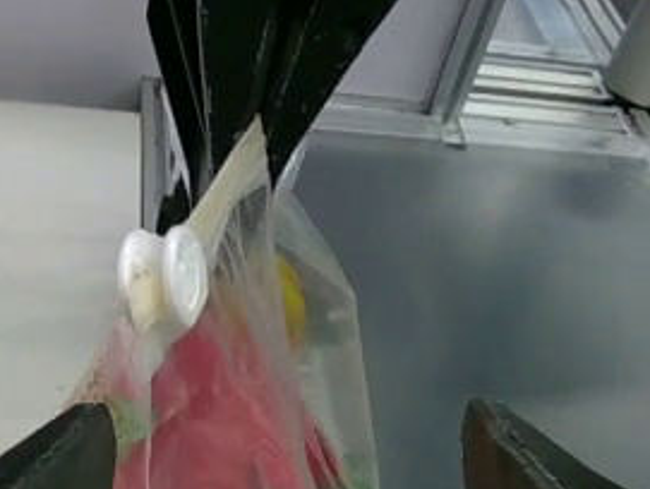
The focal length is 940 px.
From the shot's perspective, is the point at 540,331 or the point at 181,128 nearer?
the point at 181,128

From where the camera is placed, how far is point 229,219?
0.767ft

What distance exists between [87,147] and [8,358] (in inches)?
9.52

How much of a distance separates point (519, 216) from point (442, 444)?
0.937 feet

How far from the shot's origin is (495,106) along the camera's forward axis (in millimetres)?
998

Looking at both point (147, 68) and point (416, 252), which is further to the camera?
point (147, 68)

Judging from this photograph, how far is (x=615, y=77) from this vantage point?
1.072 m

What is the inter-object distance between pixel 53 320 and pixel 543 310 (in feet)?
1.291

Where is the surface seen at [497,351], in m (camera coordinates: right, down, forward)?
(0.134, 0.084, 0.736)

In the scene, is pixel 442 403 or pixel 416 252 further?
pixel 416 252

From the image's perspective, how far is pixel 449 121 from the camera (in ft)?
3.134

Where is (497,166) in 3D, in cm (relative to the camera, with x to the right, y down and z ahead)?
(16.5, -7.4, 91.9)

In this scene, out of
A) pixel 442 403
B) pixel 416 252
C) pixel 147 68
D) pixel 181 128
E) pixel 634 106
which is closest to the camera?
pixel 181 128

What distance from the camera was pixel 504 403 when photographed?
2.286 ft

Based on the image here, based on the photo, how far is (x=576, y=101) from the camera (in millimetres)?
1043

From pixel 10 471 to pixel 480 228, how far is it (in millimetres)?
756

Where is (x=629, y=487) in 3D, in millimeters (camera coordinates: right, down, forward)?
(216, 174, 665)

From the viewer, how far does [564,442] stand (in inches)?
26.85

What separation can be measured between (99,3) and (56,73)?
8.2cm

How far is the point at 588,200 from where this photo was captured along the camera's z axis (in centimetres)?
91.2

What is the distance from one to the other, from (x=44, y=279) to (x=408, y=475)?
0.982ft

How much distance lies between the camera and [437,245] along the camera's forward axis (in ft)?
2.666

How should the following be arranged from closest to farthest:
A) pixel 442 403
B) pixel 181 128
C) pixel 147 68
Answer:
1. pixel 181 128
2. pixel 442 403
3. pixel 147 68
